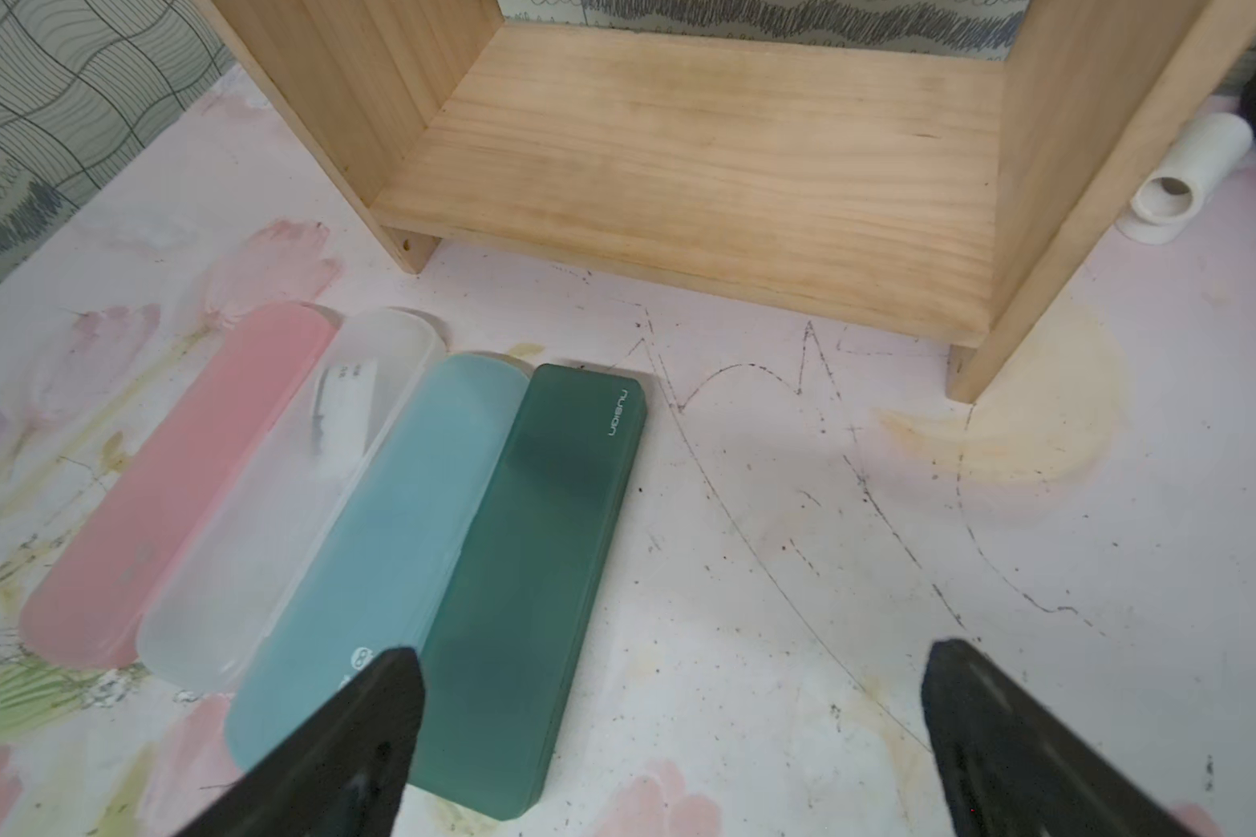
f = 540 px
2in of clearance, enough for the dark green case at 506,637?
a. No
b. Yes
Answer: a
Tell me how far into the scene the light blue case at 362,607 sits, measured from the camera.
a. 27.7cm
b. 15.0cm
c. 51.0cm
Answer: a
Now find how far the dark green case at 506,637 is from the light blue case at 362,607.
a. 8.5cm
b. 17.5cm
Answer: a
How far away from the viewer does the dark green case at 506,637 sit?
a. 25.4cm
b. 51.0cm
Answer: a
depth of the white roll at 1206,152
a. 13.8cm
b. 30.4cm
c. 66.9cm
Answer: b
